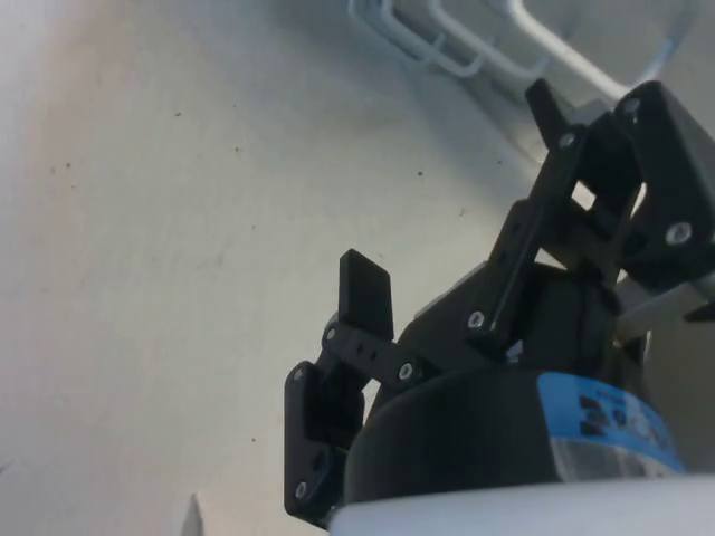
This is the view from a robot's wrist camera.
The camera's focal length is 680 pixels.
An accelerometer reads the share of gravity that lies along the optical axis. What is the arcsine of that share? about 66°
